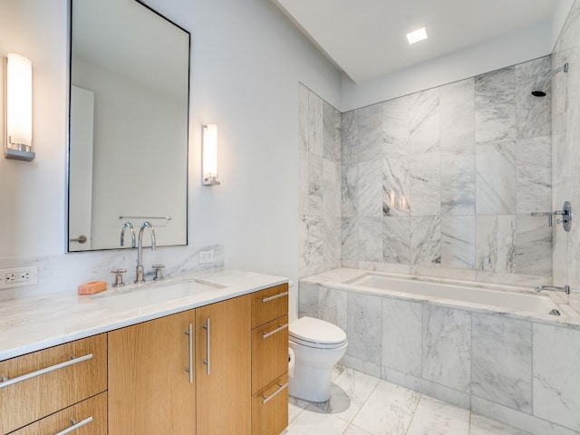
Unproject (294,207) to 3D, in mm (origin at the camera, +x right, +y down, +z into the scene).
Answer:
(40, -93, 2672)

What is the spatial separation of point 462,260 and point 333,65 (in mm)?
2658

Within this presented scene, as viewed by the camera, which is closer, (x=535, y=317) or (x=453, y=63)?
(x=535, y=317)

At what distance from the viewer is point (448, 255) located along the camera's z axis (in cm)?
278

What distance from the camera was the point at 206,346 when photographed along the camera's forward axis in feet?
3.84

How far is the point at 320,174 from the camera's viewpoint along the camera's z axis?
10.2 ft

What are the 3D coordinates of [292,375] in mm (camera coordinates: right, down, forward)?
(17, 1155, 1995)

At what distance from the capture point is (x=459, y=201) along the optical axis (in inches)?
107

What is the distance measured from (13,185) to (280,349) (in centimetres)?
147

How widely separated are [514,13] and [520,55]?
391 millimetres

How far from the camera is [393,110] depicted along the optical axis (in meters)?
3.13

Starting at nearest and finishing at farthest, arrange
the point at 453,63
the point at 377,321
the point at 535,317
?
the point at 535,317 < the point at 377,321 < the point at 453,63

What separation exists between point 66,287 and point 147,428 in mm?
724

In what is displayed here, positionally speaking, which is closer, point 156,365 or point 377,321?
point 156,365

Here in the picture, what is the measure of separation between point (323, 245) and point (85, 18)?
2.60 meters

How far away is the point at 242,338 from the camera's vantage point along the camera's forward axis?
1326mm

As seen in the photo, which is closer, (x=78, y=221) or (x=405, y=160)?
(x=78, y=221)

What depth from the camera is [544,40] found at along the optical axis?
7.71ft

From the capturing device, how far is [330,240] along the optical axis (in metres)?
3.27

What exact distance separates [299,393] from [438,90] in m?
3.12

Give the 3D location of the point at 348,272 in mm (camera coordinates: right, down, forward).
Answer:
(678, 636, 3168)

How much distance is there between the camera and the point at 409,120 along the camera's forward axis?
119 inches

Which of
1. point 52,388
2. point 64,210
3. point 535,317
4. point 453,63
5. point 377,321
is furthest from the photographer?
point 453,63
